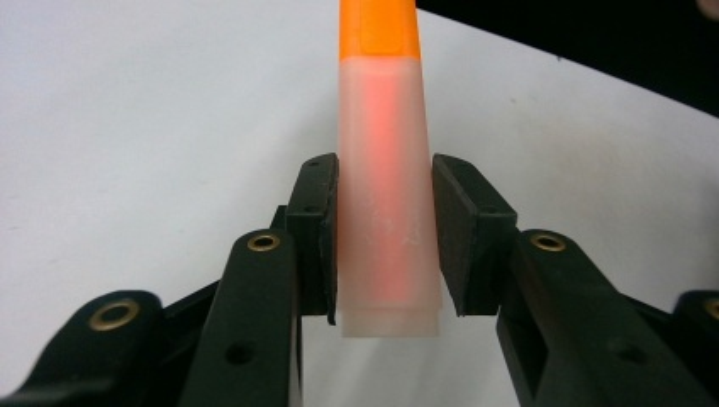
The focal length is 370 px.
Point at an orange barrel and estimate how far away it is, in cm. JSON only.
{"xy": [379, 29], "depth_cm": 10.6}
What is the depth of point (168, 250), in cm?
16.0
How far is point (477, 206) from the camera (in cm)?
8.1
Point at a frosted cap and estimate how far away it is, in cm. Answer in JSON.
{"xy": [385, 221], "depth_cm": 9.2}
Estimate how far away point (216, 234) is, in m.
0.165
